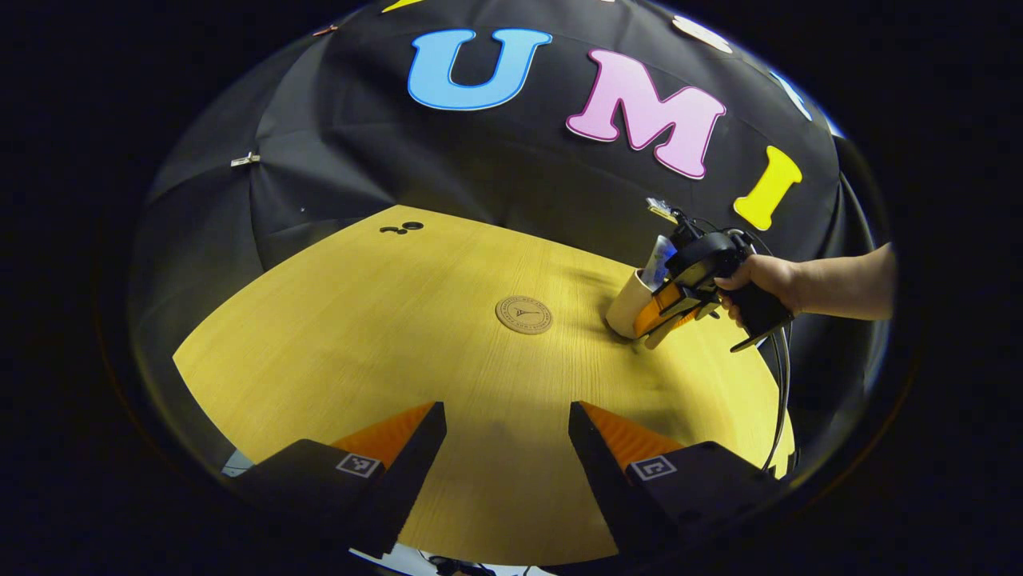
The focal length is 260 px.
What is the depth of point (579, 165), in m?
0.495
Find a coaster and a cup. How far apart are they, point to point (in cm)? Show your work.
Coaster: pixel (524, 314), depth ≈ 38.3 cm
Cup: pixel (627, 304), depth ≈ 36.2 cm
Difference in the image plane ≈ 15.9 cm
Depth difference = 38.3 - 36.2 = 2.1 cm
Straight-line distance = √(difference in the image plane² + depth difference²) = √(15.9² + 2.1²) = 16.0 cm
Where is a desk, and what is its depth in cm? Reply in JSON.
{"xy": [360, 336], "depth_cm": 26.9}
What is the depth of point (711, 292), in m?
0.267
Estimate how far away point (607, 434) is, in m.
0.105
